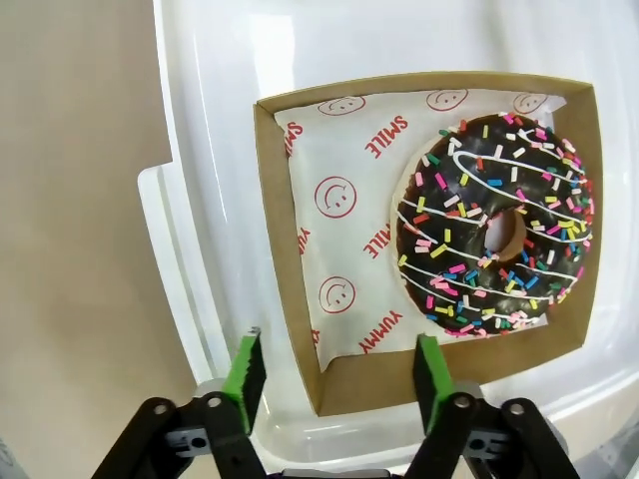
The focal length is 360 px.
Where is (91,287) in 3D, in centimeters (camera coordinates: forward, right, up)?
(16.9, -12.4, -2.1)

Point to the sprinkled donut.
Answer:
[494, 235]

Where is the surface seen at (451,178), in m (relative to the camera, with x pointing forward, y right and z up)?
(0.118, 0.045, 0.024)

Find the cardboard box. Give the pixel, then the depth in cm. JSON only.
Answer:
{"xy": [272, 200], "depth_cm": 13.0}

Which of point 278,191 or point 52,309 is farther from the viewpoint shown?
point 52,309

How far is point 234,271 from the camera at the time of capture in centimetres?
15.8

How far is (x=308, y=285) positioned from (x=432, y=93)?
101 millimetres

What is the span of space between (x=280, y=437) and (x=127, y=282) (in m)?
0.117

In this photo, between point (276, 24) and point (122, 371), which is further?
point (122, 371)

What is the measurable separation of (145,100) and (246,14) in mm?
60

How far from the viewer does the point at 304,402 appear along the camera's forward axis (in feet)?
0.598

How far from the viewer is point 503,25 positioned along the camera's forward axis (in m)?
0.135

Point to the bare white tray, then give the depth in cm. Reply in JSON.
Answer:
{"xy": [185, 250], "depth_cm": 13.9}

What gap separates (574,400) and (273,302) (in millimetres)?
197

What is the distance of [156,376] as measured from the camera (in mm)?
186

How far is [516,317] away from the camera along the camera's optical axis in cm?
13.5

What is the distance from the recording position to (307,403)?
18.3cm

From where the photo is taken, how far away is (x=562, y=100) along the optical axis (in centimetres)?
13.0

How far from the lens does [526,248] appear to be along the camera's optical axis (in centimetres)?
13.2

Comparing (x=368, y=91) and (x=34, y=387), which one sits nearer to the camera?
(x=368, y=91)
